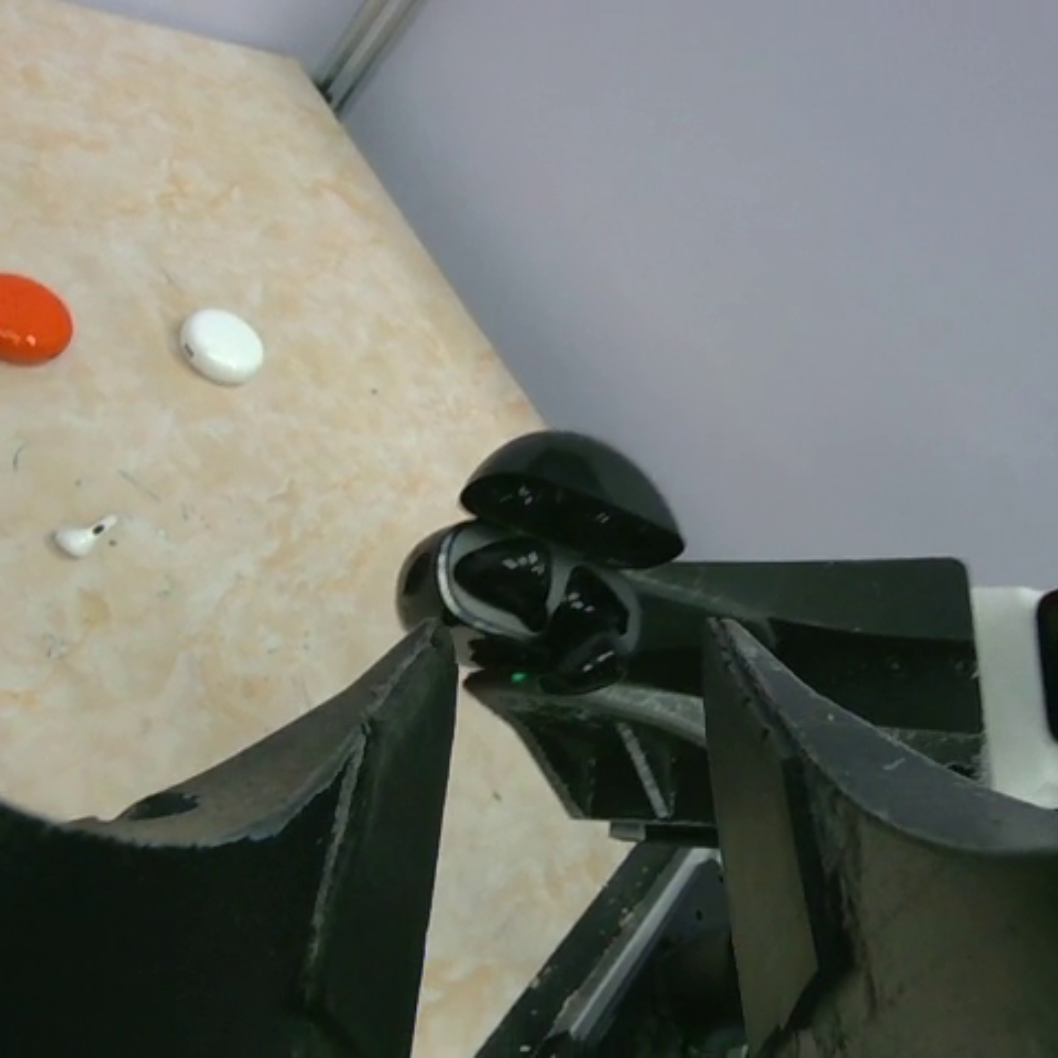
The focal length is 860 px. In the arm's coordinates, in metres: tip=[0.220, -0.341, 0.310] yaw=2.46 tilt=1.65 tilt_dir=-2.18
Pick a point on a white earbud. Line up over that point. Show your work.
White earbud: at (76, 541)
Spot straight below the gripper: (46, 1029)
Offset right in the picture ≈ -0.075 m, ignoring height (the point only appears right of the landing spot because of the viewpoint)
Offset up in the picture ≈ 0.185 m
Picture right, in the arm's axes = (cos(yaw), sin(yaw)) = (cos(2.46), sin(2.46)) = (-0.777, 0.630)
Picture up, in the arm's axes = (-sin(yaw), cos(yaw)) = (-0.630, -0.777)
Move = offset right × picture right + offset up × picture up = -0.075 × (-0.777, 0.630) + 0.185 × (-0.630, -0.777) = (-0.058, -0.191) m
New position = tip + move = (0.220, -0.341) + (-0.058, -0.191) = (0.162, -0.532) m
Length of the move = √((-0.058)² + (-0.191)²) = 0.200 m
Lined up already (within 0.02 m)? 0.200 ≥ 0.02, so no
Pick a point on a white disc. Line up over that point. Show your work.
White disc: at (223, 347)
Spot straight below the gripper: (46, 1029)
Offset right in the picture ≈ -0.061 m, ignoring height (the point only appears right of the landing spot because of the viewpoint)
Offset up in the picture ≈ 0.347 m
Picture right, in the arm's axes = (cos(yaw), sin(yaw)) = (cos(2.46), sin(2.46)) = (-0.777, 0.630)
Picture up, in the arm's axes = (-sin(yaw), cos(yaw)) = (-0.630, -0.777)
Move = offset right × picture right + offset up × picture up = -0.061 × (-0.777, 0.630) + 0.347 × (-0.630, -0.777) = (-0.171, -0.308) m
New position = tip + move = (0.220, -0.341) + (-0.171, -0.308) = (0.049, -0.649) m
Length of the move = √((-0.171)² + (-0.308)²) = 0.352 m
Lined up already (within 0.02 m)? 0.352 ≥ 0.02, so no
